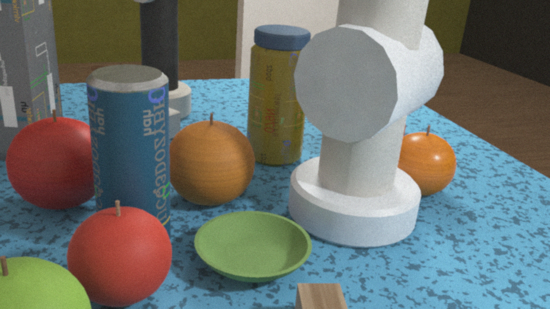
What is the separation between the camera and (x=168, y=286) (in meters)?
0.362

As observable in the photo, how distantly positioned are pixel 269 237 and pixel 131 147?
0.439 ft

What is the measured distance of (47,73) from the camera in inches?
20.66

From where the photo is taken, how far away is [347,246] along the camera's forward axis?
0.421 metres

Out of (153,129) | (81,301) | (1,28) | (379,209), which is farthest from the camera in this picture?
(1,28)

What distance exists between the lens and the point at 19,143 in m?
0.409

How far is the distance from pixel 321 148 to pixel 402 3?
0.135 m

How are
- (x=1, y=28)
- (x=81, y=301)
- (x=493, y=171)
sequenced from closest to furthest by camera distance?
(x=81, y=301), (x=1, y=28), (x=493, y=171)

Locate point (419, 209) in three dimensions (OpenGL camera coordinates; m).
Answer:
(0.132, -0.051, -0.485)

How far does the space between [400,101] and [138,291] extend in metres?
0.213

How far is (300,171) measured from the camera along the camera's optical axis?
461 mm

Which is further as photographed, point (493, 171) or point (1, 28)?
point (493, 171)

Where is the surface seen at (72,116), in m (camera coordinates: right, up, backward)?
(-0.245, 0.046, -0.638)

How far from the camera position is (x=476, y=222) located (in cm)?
47.1

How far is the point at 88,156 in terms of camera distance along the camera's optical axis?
41.8 cm

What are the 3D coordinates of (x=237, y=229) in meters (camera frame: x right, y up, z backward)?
(-0.029, -0.059, -0.418)

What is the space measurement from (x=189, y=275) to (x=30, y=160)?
5.96 inches

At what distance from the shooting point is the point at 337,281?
0.381m

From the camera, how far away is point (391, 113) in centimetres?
36.6

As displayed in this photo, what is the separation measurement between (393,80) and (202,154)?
16.2 centimetres

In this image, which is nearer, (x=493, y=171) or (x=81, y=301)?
(x=81, y=301)

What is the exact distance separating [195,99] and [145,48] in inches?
5.01
